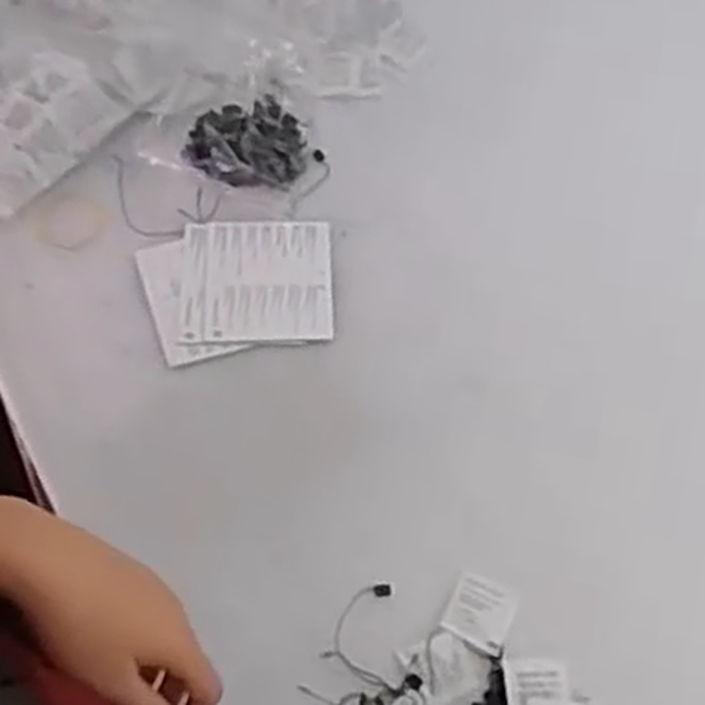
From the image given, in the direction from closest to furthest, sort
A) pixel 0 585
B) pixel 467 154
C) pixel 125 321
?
pixel 0 585
pixel 125 321
pixel 467 154

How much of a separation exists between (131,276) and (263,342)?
113mm

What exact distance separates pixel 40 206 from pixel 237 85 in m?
0.181

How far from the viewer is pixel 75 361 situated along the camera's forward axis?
0.774 metres

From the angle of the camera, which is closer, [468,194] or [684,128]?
[468,194]

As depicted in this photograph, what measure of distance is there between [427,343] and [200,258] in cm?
18.1

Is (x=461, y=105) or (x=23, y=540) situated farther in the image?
(x=461, y=105)

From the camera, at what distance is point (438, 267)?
82.0 centimetres

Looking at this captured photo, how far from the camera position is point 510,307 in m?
0.816

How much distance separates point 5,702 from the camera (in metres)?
0.460

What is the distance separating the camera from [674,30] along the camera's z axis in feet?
3.472

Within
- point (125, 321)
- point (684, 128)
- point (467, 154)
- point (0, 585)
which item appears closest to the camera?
point (0, 585)

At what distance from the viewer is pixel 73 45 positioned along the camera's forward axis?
816mm

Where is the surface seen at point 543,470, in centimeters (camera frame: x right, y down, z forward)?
(14.3, 8.8, 83.6)

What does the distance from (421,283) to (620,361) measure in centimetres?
15.7

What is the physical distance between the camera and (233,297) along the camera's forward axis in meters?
0.788

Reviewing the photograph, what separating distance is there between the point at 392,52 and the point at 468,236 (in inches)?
7.49

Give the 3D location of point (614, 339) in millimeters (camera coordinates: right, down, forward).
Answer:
(190, -10, 800)

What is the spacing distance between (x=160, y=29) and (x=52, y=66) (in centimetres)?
8.4

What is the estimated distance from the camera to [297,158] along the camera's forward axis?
840 mm

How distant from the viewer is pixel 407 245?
0.818 metres

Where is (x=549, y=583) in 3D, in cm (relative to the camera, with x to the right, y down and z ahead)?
(14.6, 17.1, 82.7)

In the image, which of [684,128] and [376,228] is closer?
[376,228]
